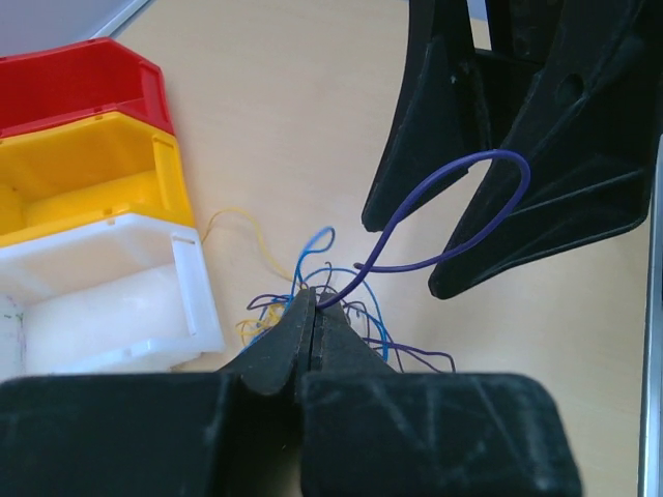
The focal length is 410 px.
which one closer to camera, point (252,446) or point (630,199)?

point (252,446)

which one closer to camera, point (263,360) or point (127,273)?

point (263,360)

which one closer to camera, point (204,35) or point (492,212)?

point (492,212)

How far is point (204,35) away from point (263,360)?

59.8 cm

